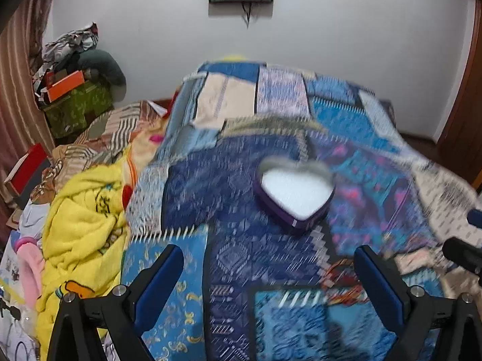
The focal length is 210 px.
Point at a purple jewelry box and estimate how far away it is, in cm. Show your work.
Pixel: (273, 162)
Opposite edges: (254, 190), (331, 199)
Span in the image = sqrt((331 - 254)**2 + (199 - 190)**2) = 78 px
True span ~ 8.9 cm
Distance = focal length * true span / span in the image = 210 * 8.9 / 78 = 24.0 cm
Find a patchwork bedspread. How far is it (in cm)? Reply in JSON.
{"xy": [270, 351], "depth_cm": 13.3}
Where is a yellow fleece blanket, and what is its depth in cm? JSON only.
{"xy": [95, 203], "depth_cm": 29.4}
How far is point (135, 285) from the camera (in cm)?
6.8
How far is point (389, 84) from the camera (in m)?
1.343
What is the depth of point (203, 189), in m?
0.257
